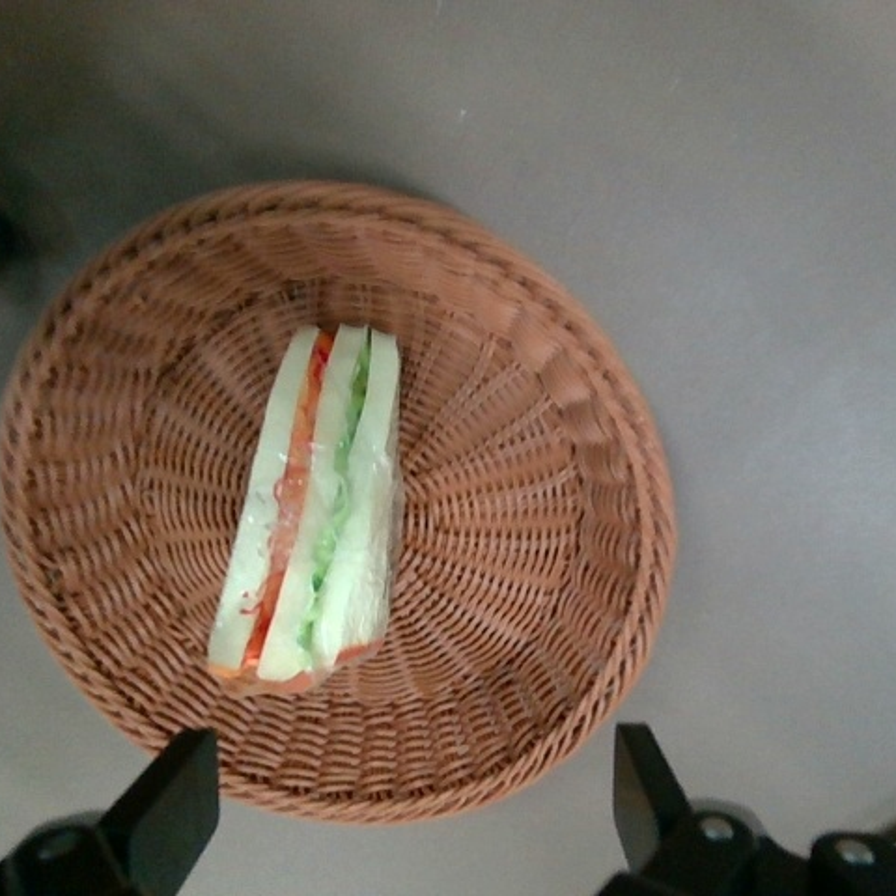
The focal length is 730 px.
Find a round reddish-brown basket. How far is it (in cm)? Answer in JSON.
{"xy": [540, 512], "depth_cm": 34.4}
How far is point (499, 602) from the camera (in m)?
0.354
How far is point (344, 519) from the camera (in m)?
0.267
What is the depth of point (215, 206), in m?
0.273
